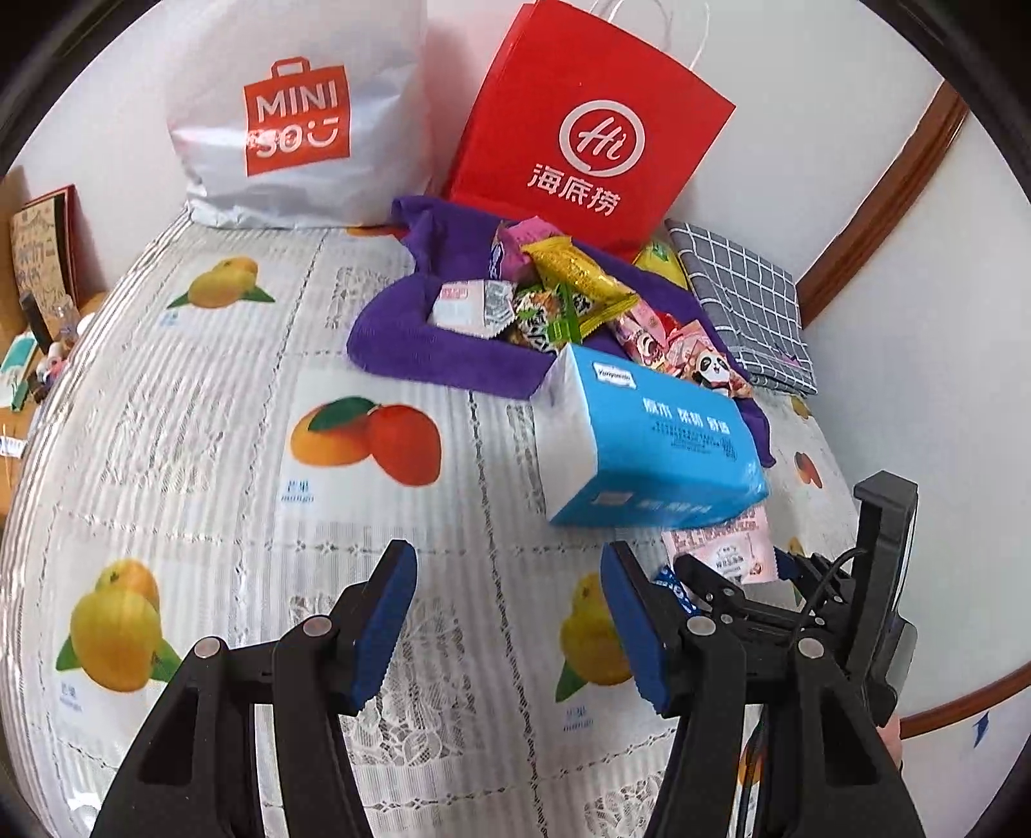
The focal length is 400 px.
Estimate where the tissue pack is relative to the camera in 3D, returning x, y, z in centimeters with axes x right, y down, z forward.

(7.1, -0.1, 19.6)

Where would the pink packet be in the camera's coordinate system (x right, y down, z forward)? Give x, y, z in centimeters.

(14.7, 6.9, 23.6)

